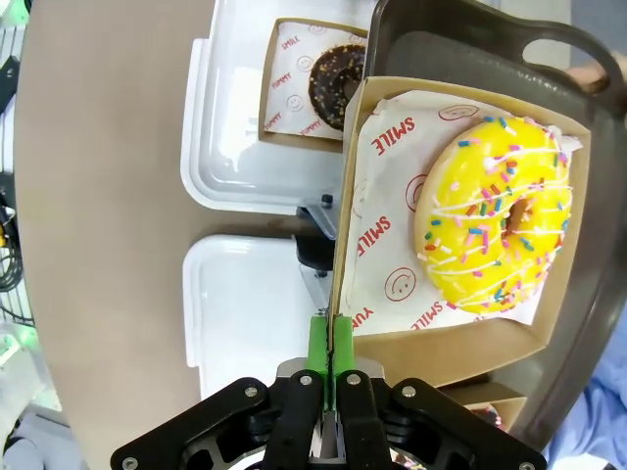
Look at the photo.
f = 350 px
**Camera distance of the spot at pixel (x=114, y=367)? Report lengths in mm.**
I'd estimate 450 millimeters.

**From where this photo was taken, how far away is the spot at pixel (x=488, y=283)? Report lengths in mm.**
154 millimeters from the camera.

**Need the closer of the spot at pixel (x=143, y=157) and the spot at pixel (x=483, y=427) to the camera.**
It's the spot at pixel (x=483, y=427).

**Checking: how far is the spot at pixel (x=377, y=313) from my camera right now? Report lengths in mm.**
189 millimeters.

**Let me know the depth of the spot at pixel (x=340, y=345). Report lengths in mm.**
Approximately 138 millimeters.

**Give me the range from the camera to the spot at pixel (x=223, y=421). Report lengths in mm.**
I'd estimate 95 millimeters.

